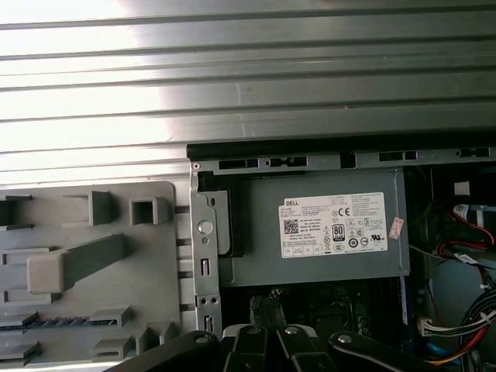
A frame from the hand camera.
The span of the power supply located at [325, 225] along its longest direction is 13.4 cm.
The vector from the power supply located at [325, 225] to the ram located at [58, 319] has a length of 33.5 cm.
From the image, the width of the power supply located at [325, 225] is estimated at 7.8 cm.
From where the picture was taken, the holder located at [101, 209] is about 34.8 cm away.
